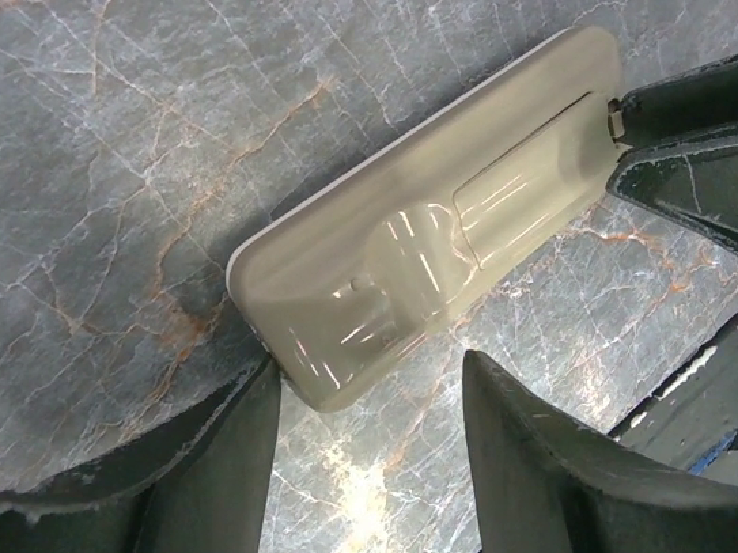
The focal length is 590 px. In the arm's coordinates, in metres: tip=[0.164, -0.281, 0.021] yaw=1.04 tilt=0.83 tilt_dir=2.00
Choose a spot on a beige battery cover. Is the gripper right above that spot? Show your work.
Beige battery cover: at (367, 269)
Going straight down, the gripper lands at: (367, 366)
Gap right in the image: about -0.003 m
Gap up in the image: about 0.026 m
Image right, in the arm's axes = (cos(yaw), sin(yaw)) = (cos(1.04), sin(1.04)) = (0.506, 0.862)
Image up, in the arm's axes = (-sin(yaw), cos(yaw)) = (-0.862, 0.506)
Move = gap right * image right + gap up * image up = -0.003 * (0.506, 0.862) + 0.026 * (-0.862, 0.506) = (-0.024, 0.011) m
New position = tip + move = (0.164, -0.281) + (-0.024, 0.011) = (0.140, -0.270) m
Length of the move = sqrt((-0.024)^2 + 0.011^2) = 0.026 m
Lined up (within 0.02 m)? 0.026 >= 0.02, so no
